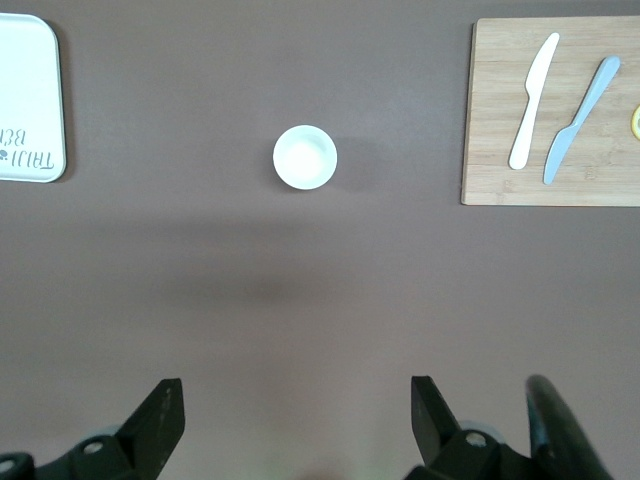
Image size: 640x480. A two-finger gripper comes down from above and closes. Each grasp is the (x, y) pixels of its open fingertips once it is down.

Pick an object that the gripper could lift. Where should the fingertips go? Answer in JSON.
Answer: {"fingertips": [[297, 192], [317, 123]]}

